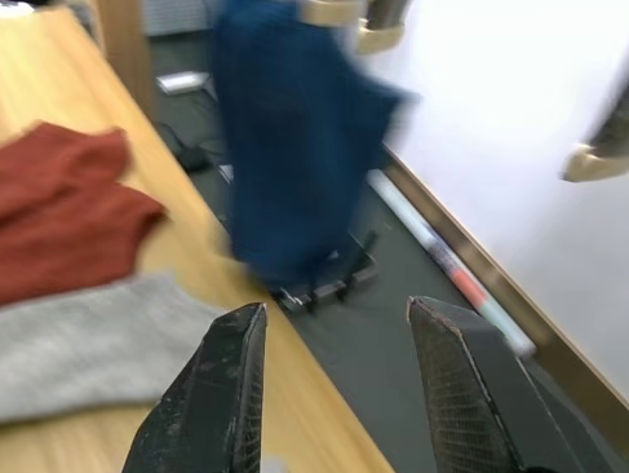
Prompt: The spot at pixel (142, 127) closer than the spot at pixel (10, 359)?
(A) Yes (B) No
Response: (B)

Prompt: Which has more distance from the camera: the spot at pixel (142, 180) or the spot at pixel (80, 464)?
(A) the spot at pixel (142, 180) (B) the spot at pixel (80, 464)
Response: (A)

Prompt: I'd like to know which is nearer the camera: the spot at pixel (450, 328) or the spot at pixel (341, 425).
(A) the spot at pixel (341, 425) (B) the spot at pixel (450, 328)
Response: (B)

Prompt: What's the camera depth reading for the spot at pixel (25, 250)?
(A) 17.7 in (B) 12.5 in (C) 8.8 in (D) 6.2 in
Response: (B)

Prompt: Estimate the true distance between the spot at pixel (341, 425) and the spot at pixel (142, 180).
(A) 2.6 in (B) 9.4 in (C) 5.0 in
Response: (B)

